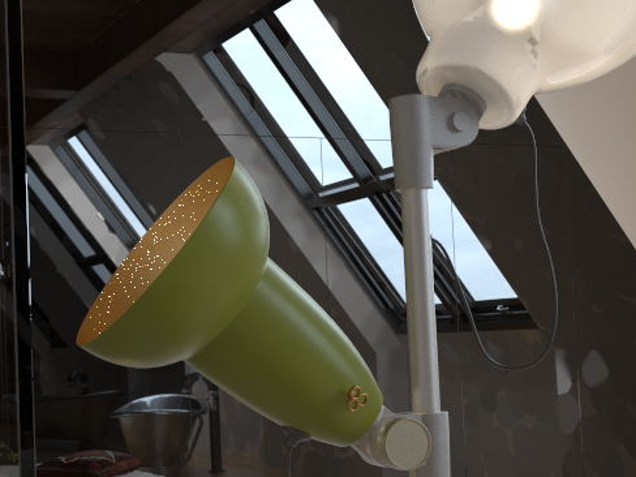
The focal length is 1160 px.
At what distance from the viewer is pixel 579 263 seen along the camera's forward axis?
18.6 feet

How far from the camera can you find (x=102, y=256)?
178 inches

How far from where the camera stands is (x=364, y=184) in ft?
16.9

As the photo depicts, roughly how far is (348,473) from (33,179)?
1833 millimetres

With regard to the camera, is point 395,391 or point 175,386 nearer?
point 175,386

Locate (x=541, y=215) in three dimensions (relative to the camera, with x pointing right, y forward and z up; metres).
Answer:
(1.05, 5.59, 0.11)

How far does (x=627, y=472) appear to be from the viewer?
5.69 meters

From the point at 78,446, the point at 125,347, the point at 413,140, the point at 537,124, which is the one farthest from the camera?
the point at 537,124

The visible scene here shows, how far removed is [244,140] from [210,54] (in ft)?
1.27

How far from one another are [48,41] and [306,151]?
1205 millimetres

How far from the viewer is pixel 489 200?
17.9 ft

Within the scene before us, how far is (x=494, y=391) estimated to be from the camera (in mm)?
5369

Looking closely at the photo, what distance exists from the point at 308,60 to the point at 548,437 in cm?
207

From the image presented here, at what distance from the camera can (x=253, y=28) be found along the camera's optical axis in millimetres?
4955

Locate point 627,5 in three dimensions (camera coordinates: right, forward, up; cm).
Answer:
(24, 95, 18)

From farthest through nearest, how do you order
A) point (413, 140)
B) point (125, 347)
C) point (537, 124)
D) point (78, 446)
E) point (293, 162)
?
point (537, 124), point (293, 162), point (78, 446), point (413, 140), point (125, 347)

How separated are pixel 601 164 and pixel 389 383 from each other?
1.51 m

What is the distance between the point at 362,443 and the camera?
0.90 meters

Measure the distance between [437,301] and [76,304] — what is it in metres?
1.68

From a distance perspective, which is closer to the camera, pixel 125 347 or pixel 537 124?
pixel 125 347

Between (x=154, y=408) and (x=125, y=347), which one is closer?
(x=125, y=347)

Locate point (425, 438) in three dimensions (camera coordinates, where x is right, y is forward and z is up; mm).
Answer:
(81, 890, -153)

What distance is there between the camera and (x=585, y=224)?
18.7 ft
